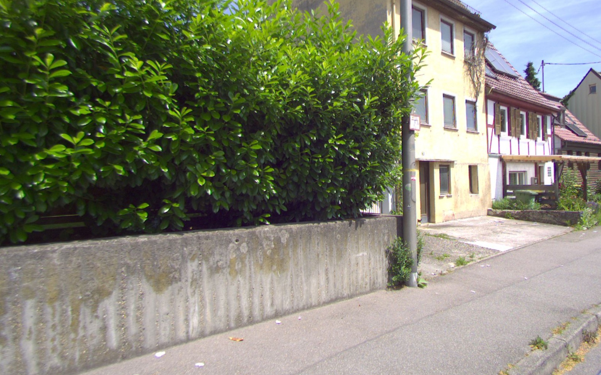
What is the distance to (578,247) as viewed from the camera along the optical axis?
782 centimetres

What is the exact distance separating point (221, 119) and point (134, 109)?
0.69 m

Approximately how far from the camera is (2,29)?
2313 mm

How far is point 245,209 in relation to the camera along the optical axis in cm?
366

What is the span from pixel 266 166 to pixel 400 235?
572 centimetres

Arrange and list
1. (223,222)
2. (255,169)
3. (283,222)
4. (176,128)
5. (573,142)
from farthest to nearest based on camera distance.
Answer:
(573,142) → (283,222) → (223,222) → (255,169) → (176,128)

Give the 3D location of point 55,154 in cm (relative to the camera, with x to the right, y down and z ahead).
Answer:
(-179, -24, 280)

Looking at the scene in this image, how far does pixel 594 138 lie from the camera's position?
21551mm

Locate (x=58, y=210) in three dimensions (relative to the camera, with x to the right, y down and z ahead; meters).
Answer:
(-2.17, 0.20, 3.47)

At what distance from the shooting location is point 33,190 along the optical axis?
2660mm

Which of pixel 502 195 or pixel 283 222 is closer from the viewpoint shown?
pixel 283 222

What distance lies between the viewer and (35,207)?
2.70 m

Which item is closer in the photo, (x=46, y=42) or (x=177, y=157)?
(x=46, y=42)

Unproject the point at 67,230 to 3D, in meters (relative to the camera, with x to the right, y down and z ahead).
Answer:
(-1.98, 0.35, 3.29)

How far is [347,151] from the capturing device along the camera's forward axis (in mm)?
4056

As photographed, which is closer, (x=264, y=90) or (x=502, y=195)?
(x=264, y=90)

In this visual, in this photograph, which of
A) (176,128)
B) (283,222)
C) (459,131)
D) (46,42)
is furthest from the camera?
(459,131)

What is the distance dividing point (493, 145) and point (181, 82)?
14.2 meters

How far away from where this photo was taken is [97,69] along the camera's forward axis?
2707 mm

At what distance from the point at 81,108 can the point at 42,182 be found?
1.74 feet

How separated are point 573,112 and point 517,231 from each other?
2001 cm

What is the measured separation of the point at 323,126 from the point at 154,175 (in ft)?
5.54

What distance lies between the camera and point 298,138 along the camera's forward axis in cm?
378
